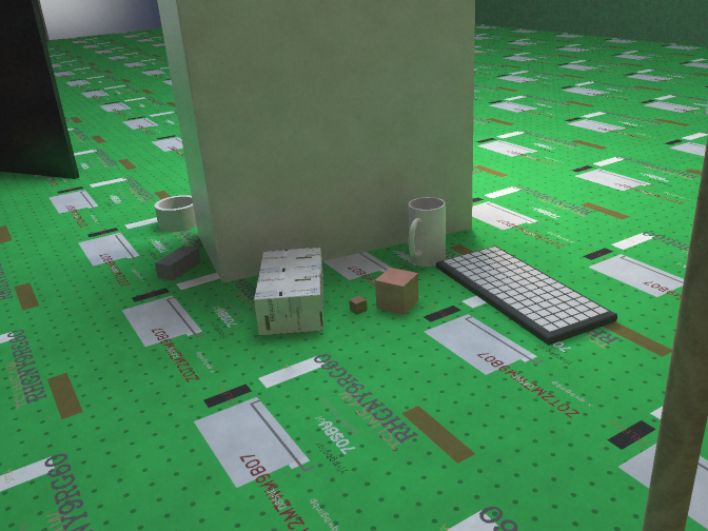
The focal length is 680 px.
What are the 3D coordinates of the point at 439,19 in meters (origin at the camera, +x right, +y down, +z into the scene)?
(0.148, -0.424, 1.163)

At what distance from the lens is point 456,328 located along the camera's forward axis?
101.5 centimetres

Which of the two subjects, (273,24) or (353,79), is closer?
(273,24)

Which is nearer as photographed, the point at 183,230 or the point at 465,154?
the point at 465,154

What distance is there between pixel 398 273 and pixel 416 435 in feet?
1.11

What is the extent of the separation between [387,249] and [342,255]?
0.286 feet

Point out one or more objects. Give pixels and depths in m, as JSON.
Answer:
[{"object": "keyboard", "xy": [527, 294], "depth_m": 1.061}, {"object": "mug", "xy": [427, 231], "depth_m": 1.183}, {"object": "box", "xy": [290, 292], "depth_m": 1.019}]

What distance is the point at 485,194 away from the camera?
1532 mm

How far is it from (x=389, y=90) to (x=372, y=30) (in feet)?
0.35

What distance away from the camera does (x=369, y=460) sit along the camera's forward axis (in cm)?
76.8

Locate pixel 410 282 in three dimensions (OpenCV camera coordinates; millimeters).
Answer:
(89, 27, 1059)

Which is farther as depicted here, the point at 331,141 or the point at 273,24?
the point at 331,141

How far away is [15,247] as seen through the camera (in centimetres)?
141.6

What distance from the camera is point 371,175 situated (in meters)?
1.23

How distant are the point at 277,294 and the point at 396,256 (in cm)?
31.7

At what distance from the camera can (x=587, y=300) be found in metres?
1.03

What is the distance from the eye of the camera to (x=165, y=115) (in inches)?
97.45

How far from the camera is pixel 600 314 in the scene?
3.260 ft
